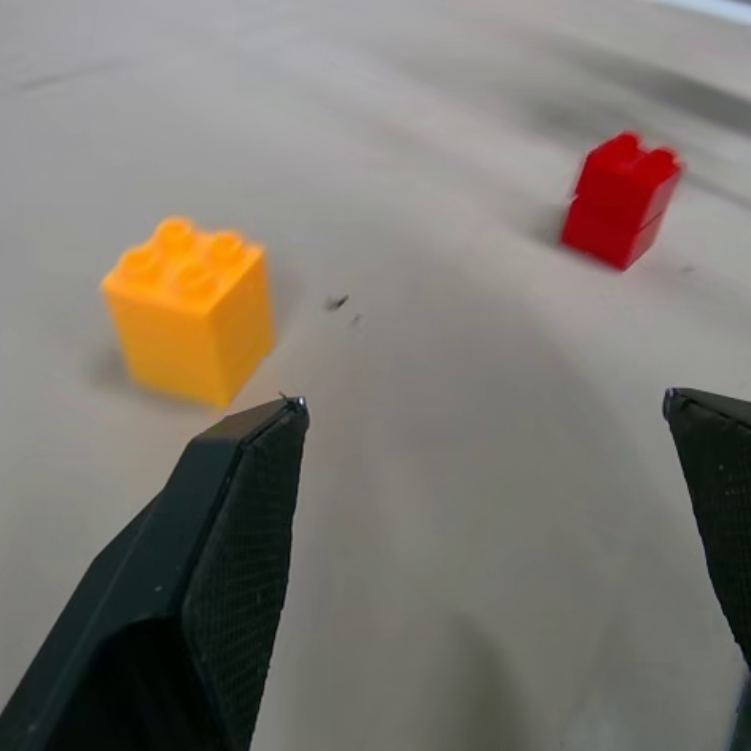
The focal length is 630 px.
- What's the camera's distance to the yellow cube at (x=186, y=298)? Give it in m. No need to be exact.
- 0.16 metres from the camera.
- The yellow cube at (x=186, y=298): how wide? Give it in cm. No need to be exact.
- My estimate is 5 centimetres.
